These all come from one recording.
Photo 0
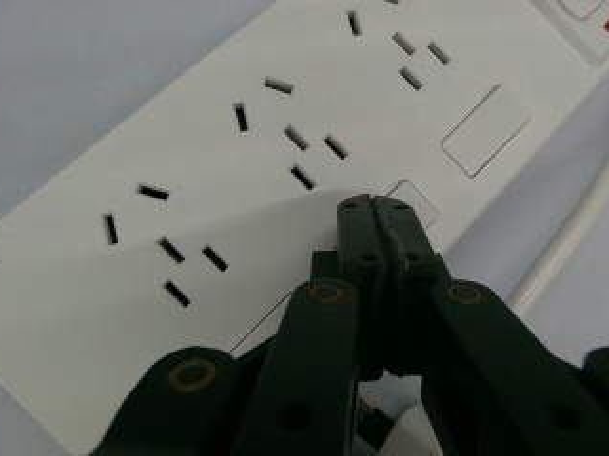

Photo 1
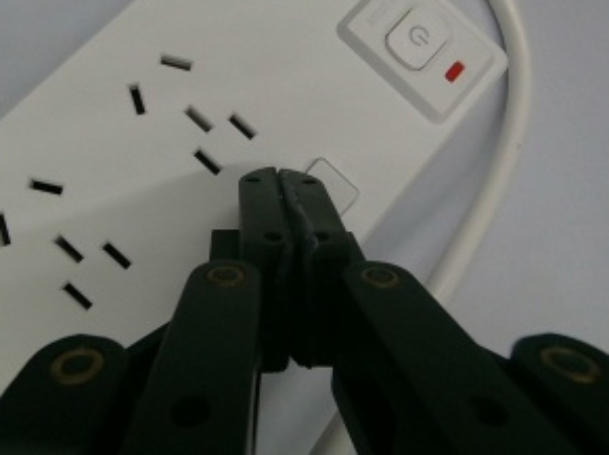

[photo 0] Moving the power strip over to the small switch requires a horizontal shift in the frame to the right.
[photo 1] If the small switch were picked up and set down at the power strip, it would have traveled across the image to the left.
